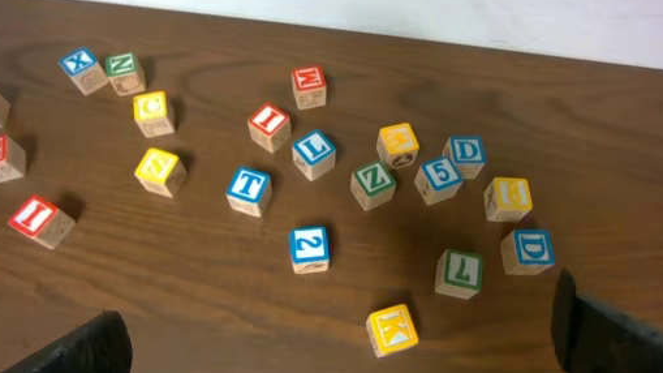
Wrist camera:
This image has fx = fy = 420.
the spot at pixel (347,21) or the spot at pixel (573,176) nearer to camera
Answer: The spot at pixel (573,176)
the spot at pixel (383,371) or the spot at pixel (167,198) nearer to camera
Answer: The spot at pixel (383,371)
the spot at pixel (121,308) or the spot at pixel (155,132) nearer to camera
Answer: The spot at pixel (121,308)
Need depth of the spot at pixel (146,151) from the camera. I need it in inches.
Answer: 15.1 in
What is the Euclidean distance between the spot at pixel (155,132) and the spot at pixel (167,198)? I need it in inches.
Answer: 2.9 in
